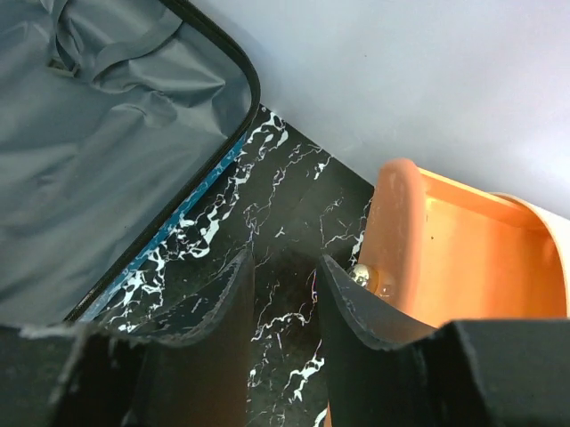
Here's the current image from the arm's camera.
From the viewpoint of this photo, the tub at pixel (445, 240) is 26.6 cm away.
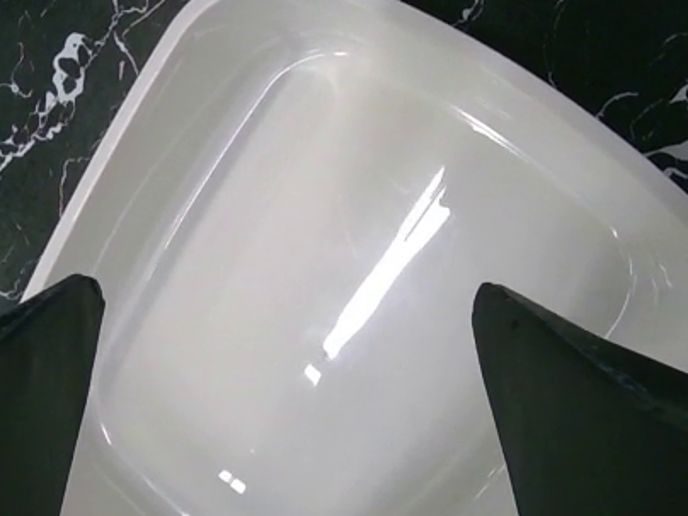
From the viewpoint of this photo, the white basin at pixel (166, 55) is 28.0 cm away.
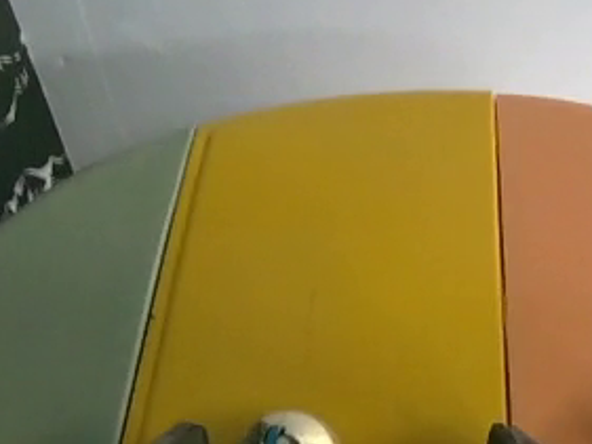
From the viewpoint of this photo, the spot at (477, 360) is 15.7 cm away.
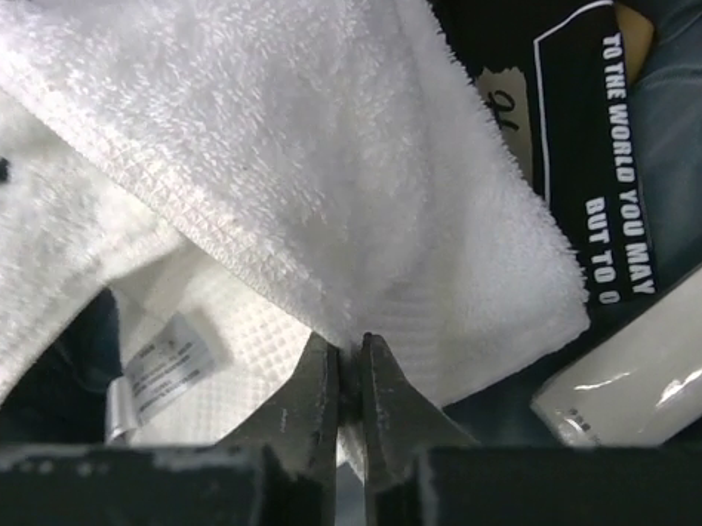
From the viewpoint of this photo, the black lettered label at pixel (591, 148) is 18.7 cm away.
